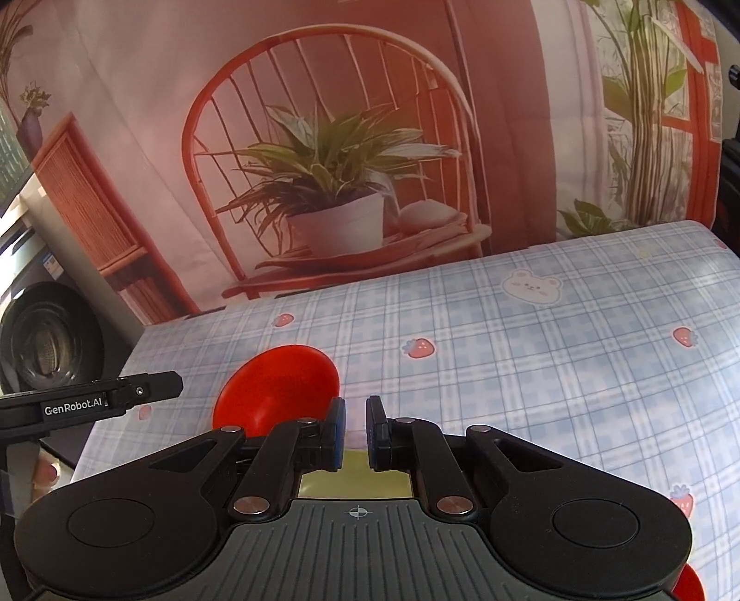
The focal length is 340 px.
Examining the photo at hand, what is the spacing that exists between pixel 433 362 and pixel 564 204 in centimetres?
35.4

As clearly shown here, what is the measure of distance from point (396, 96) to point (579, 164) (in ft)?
0.921

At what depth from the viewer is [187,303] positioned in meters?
0.612

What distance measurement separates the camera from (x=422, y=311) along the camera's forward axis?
358mm

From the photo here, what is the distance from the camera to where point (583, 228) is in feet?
1.488

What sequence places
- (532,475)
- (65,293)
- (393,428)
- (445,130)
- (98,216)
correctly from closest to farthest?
(532,475)
(393,428)
(445,130)
(98,216)
(65,293)

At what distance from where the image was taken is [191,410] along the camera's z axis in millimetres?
363

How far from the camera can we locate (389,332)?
351mm

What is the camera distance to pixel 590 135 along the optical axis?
0.347m

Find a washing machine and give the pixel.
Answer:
[41,351]

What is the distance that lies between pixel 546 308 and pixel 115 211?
64.7cm

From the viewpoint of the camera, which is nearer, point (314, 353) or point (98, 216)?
point (314, 353)

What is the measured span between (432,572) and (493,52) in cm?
46.7

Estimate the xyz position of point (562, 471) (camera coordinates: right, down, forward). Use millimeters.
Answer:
(45, 32, 60)

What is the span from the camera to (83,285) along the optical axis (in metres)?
1.083

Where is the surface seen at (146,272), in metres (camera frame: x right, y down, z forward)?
(-0.391, -0.095, 0.565)

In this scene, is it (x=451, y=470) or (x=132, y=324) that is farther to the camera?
(x=132, y=324)

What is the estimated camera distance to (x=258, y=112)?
370 millimetres
